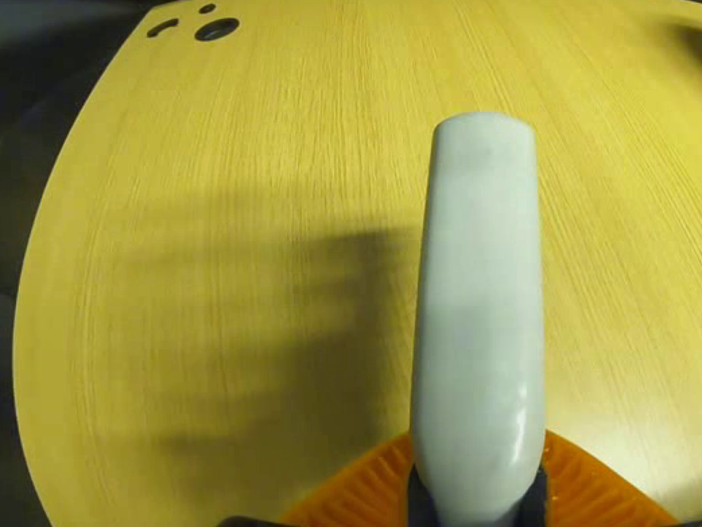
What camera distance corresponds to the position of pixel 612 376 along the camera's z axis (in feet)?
0.696

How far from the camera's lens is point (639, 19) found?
373mm

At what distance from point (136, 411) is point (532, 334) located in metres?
0.249

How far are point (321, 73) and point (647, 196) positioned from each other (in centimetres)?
29.8

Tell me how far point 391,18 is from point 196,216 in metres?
0.302

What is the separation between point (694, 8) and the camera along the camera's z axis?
0.391m

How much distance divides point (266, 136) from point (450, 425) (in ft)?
0.944

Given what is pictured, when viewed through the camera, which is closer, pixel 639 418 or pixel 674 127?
pixel 639 418

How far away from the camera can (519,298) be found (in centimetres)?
10.6

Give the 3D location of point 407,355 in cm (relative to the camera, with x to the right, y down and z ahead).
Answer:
(3.0, 5.9, 23.8)

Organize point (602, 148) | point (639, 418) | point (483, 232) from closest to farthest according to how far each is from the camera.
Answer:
point (483, 232) → point (639, 418) → point (602, 148)

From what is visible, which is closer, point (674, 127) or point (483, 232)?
point (483, 232)

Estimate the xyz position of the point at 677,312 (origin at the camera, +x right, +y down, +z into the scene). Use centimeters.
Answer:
(20.9, 4.0, 22.1)

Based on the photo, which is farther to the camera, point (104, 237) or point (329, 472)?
point (104, 237)

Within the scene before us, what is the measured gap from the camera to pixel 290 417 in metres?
0.231

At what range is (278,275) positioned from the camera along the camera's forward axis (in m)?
0.269

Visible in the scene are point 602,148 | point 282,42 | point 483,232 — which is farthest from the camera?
point 282,42

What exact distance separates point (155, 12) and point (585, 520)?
0.693 m

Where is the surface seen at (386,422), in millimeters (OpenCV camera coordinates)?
(15, 99, 223)

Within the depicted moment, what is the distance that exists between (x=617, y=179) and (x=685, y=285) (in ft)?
0.343

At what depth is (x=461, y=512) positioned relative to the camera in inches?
3.49

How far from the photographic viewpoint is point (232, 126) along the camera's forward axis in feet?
1.089

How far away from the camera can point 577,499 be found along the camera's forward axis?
0.265 feet
